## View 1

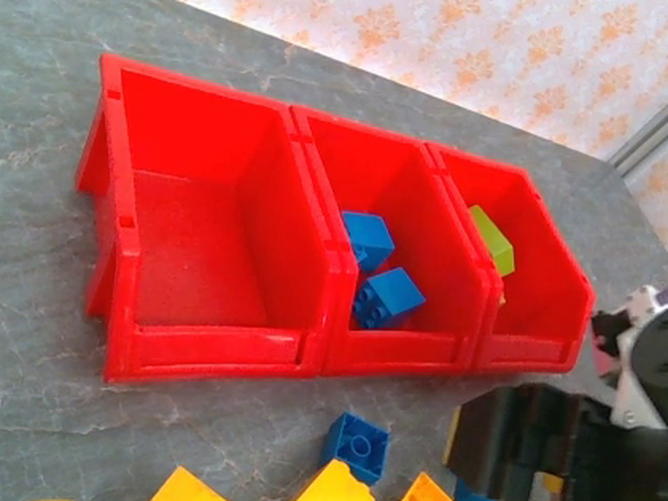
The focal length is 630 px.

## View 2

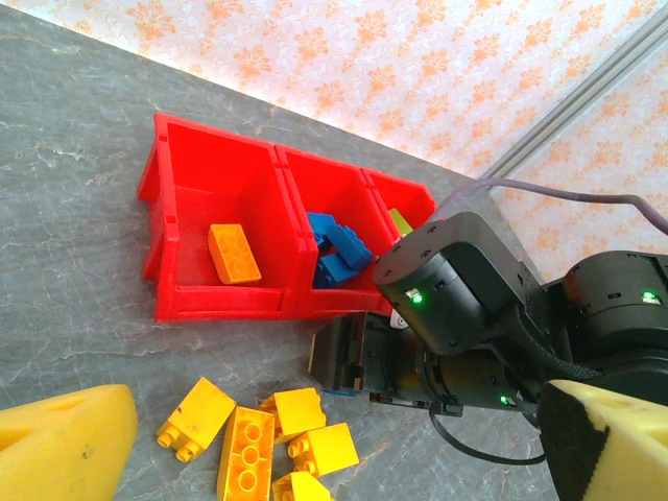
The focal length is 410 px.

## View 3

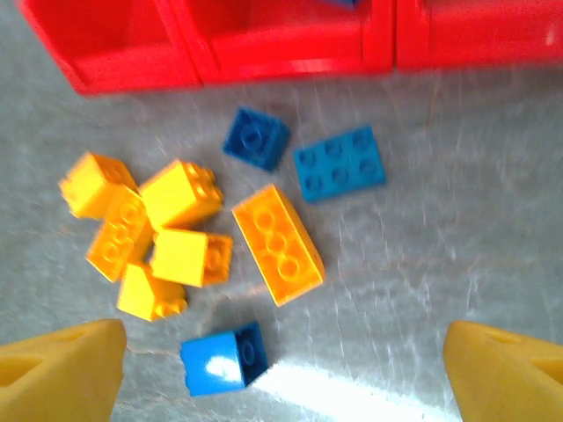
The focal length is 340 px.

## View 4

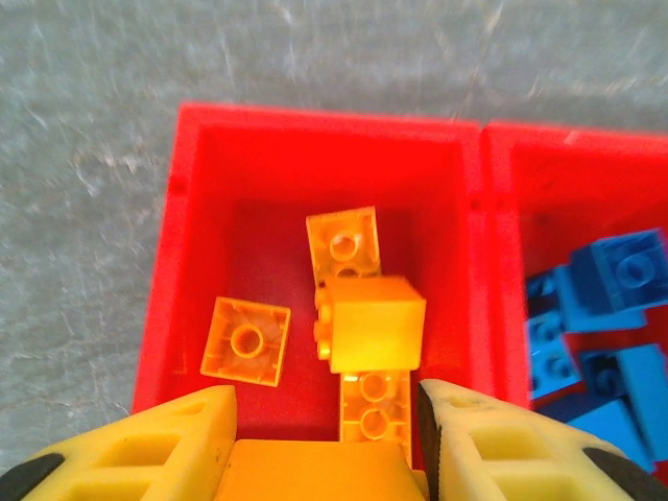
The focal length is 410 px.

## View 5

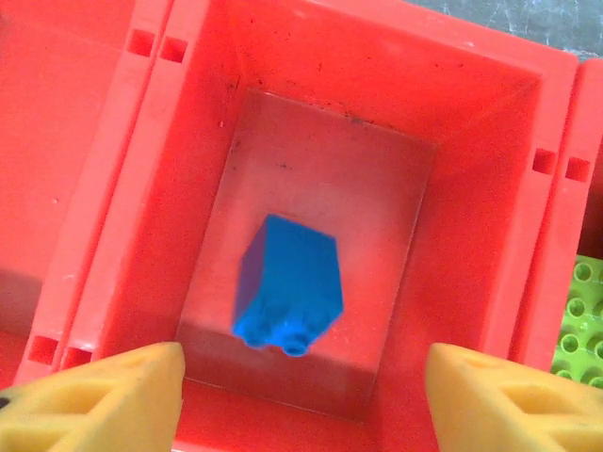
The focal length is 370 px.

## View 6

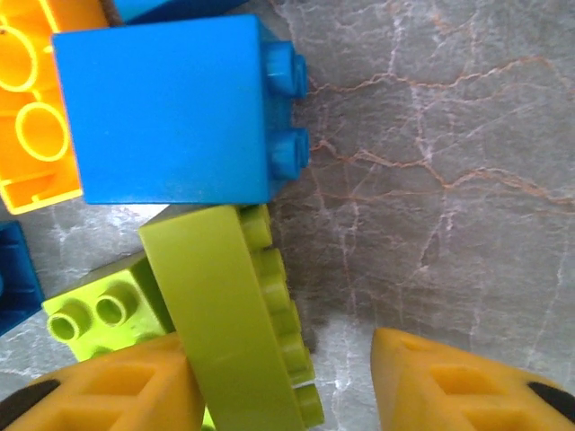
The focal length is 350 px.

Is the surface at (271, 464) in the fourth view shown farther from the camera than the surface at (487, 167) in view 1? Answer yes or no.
no
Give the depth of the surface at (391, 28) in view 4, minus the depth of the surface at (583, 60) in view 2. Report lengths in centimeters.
-51.3 centimetres
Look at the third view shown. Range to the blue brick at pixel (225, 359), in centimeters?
19.4 centimetres
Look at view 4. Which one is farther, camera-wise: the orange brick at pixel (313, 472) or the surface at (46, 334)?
the surface at (46, 334)
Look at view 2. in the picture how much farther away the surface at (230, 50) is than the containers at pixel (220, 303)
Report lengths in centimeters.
26.1 centimetres
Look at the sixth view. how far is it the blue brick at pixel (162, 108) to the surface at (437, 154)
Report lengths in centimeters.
6.4 centimetres
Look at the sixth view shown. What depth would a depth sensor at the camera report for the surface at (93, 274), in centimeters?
10.4 centimetres
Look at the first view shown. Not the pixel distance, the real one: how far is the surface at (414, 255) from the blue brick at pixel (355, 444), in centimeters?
17.0 centimetres
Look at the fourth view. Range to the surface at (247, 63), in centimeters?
25.5 centimetres
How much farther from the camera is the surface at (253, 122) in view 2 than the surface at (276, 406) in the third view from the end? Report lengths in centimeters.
38.1 centimetres
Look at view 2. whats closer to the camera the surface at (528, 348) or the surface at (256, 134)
the surface at (528, 348)
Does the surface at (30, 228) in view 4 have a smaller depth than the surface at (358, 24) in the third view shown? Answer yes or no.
no
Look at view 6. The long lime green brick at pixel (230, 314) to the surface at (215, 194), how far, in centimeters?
2.4 centimetres
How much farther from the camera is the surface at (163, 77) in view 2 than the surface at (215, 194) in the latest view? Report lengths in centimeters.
47.0 centimetres
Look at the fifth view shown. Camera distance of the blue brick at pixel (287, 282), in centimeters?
13.5 centimetres
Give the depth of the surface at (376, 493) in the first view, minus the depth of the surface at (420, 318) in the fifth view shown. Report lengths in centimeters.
21.7 centimetres
